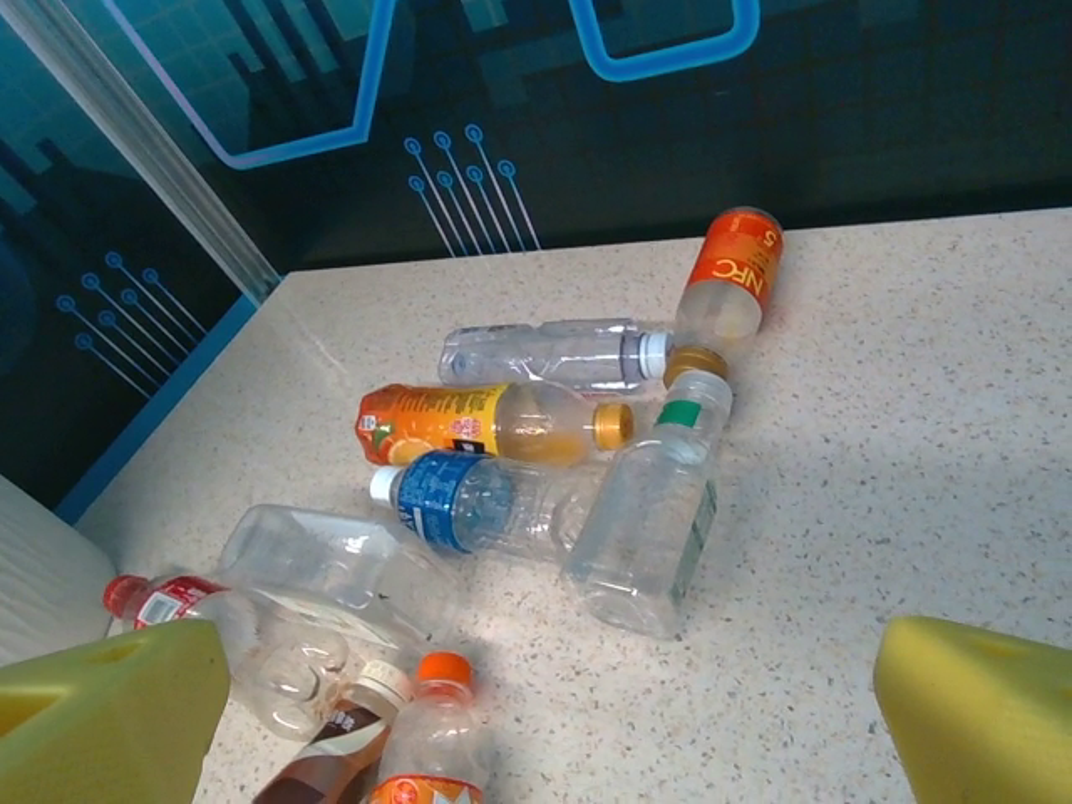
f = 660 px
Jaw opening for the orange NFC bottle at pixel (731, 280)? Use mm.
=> About 56 millimetres across.
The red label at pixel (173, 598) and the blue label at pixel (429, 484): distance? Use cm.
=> Around 18.9 centimetres.
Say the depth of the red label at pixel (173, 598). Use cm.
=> 42.6 centimetres or so.
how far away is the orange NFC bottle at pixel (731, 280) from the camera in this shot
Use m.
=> 0.445 metres.
